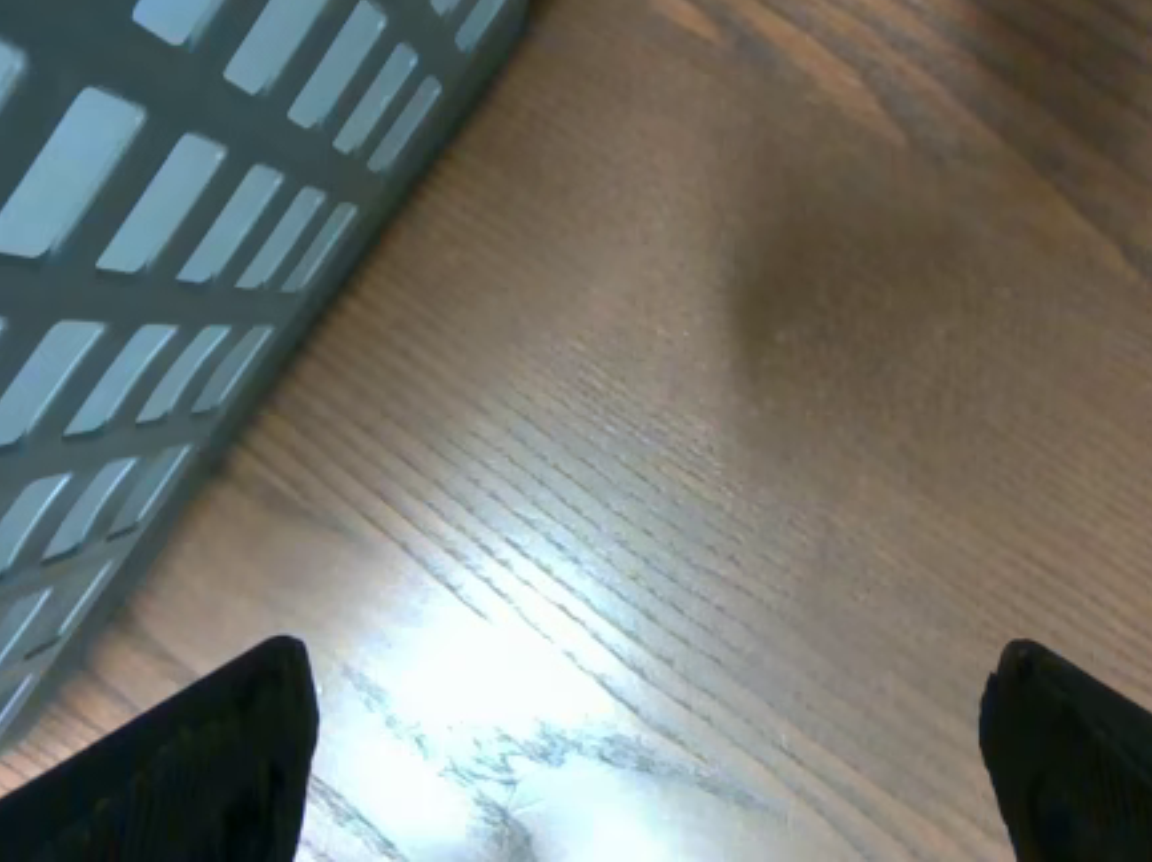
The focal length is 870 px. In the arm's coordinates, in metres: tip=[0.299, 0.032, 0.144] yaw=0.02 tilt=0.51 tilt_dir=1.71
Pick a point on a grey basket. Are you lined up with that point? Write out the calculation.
Grey basket: at (131, 99)
Spot straight below the gripper: (673, 525)
Offset right in the picture ≈ -0.072 m
Offset up in the picture ≈ 0.074 m
Picture right, in the arm's axes = (cos(yaw), sin(yaw)) = (cos(0.02), sin(0.02)) = (1.000, 0.020)
Picture up, in the arm's axes = (-sin(yaw), cos(yaw)) = (-0.020, 1.000)
Move = offset right × picture right + offset up × picture up = -0.072 × (1.000, 0.020) + 0.074 × (-0.020, 1.000) = (-0.073, 0.073) m
New position = tip + move = (0.299, 0.032) + (-0.073, 0.073) = (0.226, 0.105) m
Distance to move = √((-0.073)² + 0.073²) = 0.103 m
Lined up (within 0.02 m)? 0.103 ≥ 0.02, so no
